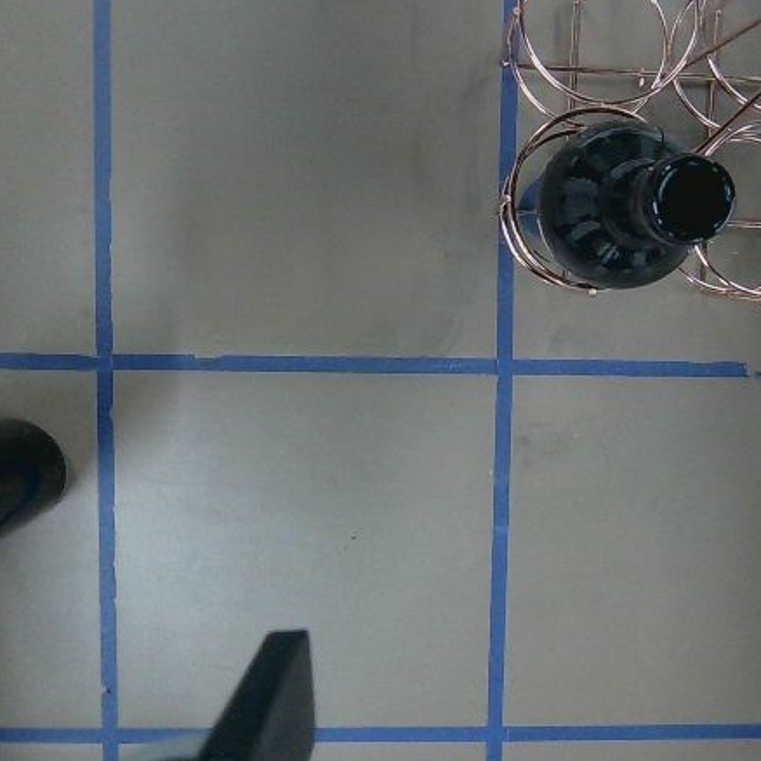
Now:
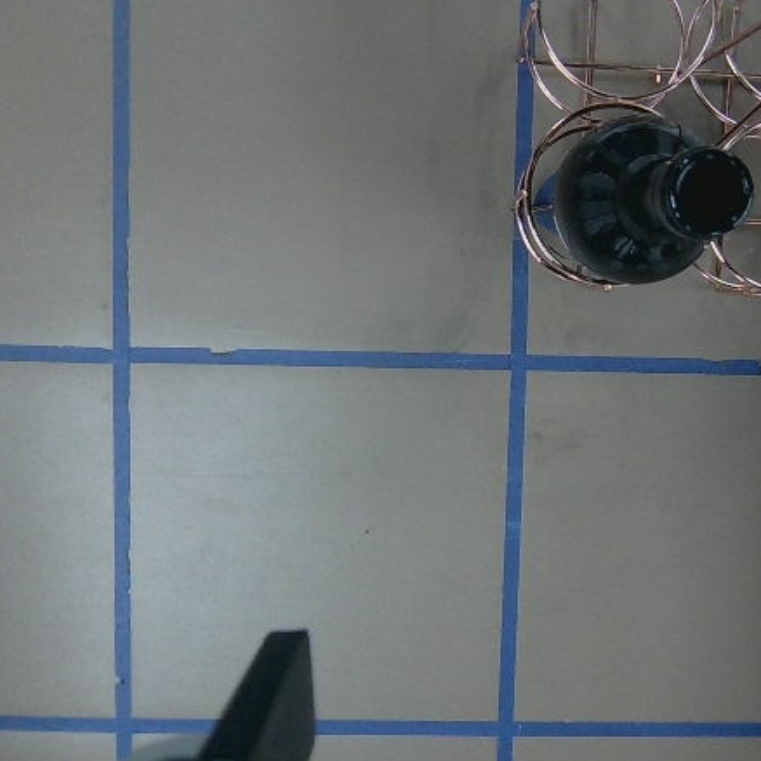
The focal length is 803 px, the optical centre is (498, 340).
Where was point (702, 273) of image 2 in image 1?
[687, 276]
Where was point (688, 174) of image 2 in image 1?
[671, 180]
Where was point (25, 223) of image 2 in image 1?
[5, 230]
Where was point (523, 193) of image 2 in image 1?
[507, 198]
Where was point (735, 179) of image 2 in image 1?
[717, 186]
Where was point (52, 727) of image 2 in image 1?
[37, 738]
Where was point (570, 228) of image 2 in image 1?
[554, 233]
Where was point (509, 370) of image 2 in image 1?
[496, 375]
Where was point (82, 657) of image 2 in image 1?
[67, 668]
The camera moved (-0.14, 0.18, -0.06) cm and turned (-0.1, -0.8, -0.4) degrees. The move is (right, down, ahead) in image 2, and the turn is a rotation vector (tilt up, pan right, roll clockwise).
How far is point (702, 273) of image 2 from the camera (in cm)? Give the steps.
Match in image 1: (687, 276)
Lens distortion: small
Without the rotation = (687, 276) rotated by (0.1, 0.8, 0.4) degrees = (699, 276)
Shift in x = 699 - 702 = -3 px, too small to triangulate
Depth ≈ 50.0 cm
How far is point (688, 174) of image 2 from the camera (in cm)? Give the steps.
Match in image 1: (671, 180)
Lens distortion: small
Without the rotation = (671, 180) rotated by (0.1, 0.8, 0.4) degrees = (684, 179)
Shift in y = 179 - 174 = 5 px, too small to triangulate
Depth ≈ 24.2 cm
